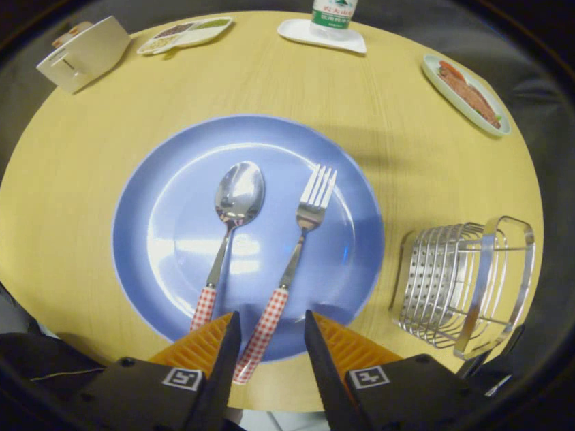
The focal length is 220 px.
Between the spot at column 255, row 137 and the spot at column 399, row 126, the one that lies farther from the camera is the spot at column 399, row 126.
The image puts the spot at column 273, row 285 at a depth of 0.155 m.
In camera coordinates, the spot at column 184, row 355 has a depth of 0.077 m.
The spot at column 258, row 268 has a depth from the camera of 0.157 m.
